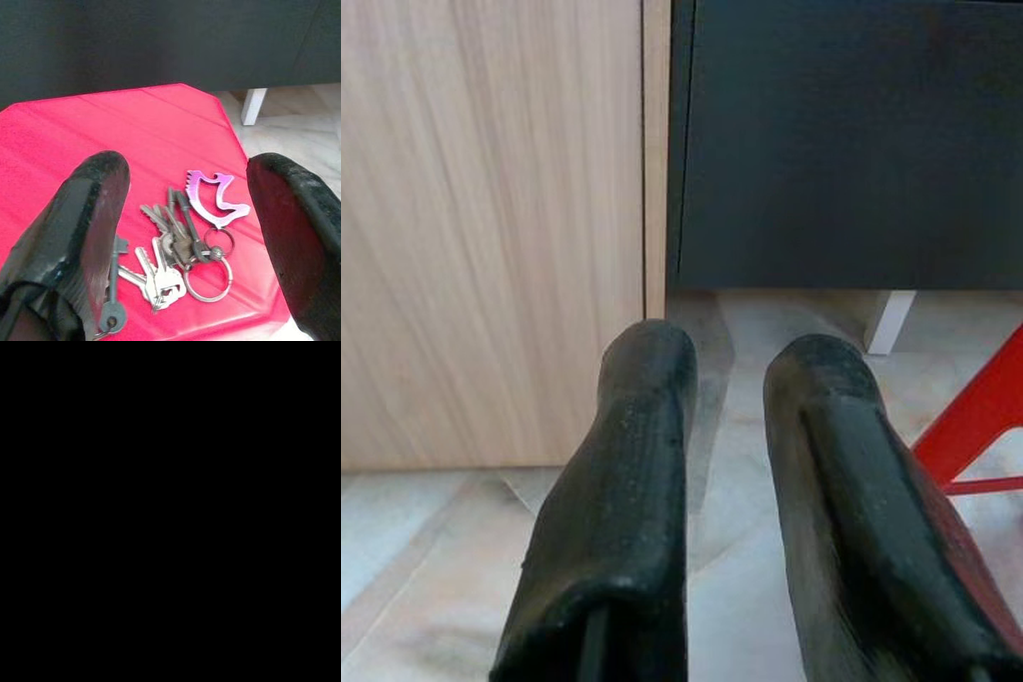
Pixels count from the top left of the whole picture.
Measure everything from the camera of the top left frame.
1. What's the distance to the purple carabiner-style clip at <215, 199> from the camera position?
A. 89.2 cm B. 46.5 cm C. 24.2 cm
C.
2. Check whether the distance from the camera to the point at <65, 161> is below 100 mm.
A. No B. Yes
A.
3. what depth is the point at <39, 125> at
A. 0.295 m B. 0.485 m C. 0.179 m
A.
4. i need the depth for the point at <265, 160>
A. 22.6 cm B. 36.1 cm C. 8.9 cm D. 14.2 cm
C.
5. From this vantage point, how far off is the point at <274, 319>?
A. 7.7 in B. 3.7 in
A.
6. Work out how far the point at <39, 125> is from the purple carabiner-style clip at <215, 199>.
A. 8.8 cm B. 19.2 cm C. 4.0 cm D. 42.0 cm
B.
